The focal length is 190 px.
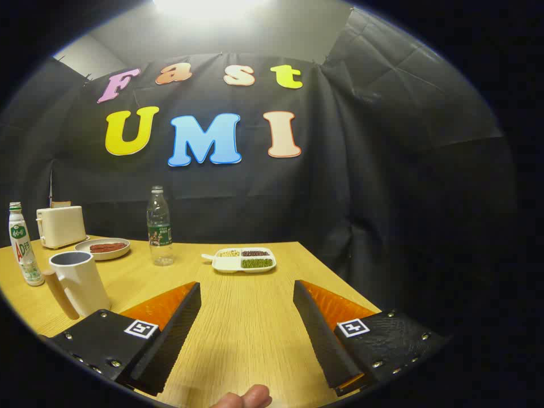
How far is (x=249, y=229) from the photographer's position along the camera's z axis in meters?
0.849

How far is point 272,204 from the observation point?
87.1cm

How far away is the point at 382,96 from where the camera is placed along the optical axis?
0.675 meters

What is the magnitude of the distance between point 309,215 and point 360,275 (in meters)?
0.447

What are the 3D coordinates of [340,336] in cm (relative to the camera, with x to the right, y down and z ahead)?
(3.6, 7.2, 6.2)

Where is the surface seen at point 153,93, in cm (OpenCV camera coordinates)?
(-65.5, -76.3, 72.6)

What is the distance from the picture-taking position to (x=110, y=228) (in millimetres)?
655

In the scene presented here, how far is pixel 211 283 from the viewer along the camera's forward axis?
0.315 meters

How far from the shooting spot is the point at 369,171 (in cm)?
79.8

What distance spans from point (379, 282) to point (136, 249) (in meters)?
1.047

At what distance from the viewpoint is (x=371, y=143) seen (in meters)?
0.781

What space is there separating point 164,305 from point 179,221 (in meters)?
0.764

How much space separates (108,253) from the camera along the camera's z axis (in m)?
0.336

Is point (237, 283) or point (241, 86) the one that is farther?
point (241, 86)

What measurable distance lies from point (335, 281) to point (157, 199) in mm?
480

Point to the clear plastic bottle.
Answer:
(159, 226)

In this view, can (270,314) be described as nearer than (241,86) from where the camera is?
Yes

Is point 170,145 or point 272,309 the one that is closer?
point 272,309
